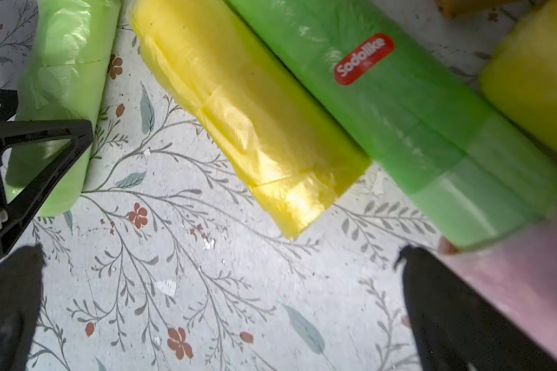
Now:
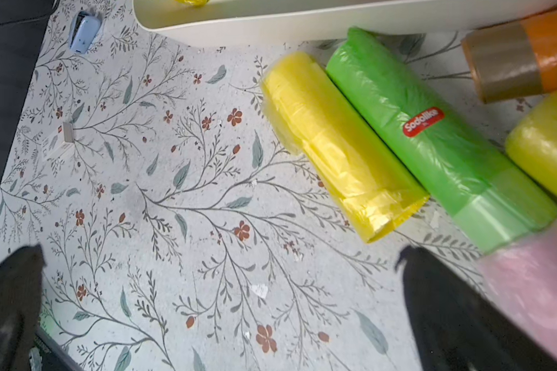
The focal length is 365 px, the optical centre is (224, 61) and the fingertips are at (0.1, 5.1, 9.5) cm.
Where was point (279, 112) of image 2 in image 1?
[157, 62]
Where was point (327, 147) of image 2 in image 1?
[226, 113]
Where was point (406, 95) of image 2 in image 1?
[338, 20]
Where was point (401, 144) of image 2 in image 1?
[333, 96]
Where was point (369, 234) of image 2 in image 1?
[294, 231]
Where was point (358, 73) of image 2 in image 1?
out of view
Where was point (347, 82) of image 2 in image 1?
[251, 6]
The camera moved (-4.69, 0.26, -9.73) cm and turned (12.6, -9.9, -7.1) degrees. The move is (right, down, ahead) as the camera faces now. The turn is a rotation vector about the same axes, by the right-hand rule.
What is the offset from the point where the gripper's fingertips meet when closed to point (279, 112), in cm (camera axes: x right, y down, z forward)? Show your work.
Same point in image 1: (157, 62)
Lens distortion: small
Corrected for the turn = (157, 62) rotated by (-12.6, 9.9, 7.1) degrees = (215, 138)
Shift in x = 215 - 279 = -64 px
Pixels from centre = 215 - 224 = -9 px
Depth = (focal length · move right - pixels from centre · move ahead) / shift = (365 · (-4.69) - (-9) · (-9.73)) / (-64) = (-1711.85 - 87.57) / (-64) = -1799.42 / (-64) = 28.1 cm
Right of the camera ≈ 4.2 cm
Down from the camera ≈ 3.6 cm
From the fingertips = (right, down, depth) - fingertips = (4.2, 3.6, 28.1) - (0.1, 5.1, 9.5) = (4.1, -1.5, 18.6) cm
Between the fingers? no
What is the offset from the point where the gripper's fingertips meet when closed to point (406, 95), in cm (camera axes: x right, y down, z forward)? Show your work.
Same point in image 1: (338, 20)
Lens distortion: small, but non-square pixels can throw off triangulation
Estimated depth ≈ 23.4 cm
Right of the camera = (x - centre x) · depth / focal length = (406 - 224) · 23.4 / 365 = 11.7 cm
Down from the camera = (y - centre y) · depth / focal length = (95 - 61) · 23.4 / 365 = 2.2 cm
From the fingertips = (right, down, depth) - fingertips = (11.7, 2.2, 23.4) - (0.1, 5.1, 9.5) = (11.6, -2.9, 13.9) cm
Between the fingers? no
